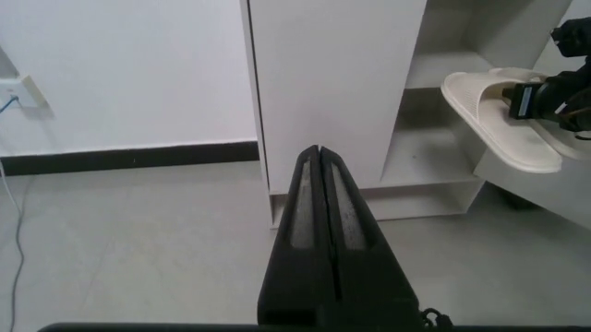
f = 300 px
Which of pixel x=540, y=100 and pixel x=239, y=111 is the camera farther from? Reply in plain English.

Pixel x=239, y=111, I'd say.

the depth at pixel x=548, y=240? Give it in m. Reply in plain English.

That's 0.698 m.

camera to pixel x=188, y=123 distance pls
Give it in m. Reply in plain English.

Roughly 0.762 m from the viewpoint.

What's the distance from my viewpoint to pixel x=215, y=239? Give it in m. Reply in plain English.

Roughly 0.697 m.

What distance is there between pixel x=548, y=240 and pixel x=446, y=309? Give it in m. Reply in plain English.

The distance is about 0.335 m.

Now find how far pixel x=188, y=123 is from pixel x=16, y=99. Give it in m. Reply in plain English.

Best guess: 0.363 m.

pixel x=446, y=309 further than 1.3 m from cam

no

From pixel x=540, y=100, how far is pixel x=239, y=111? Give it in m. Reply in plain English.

approx 0.591 m

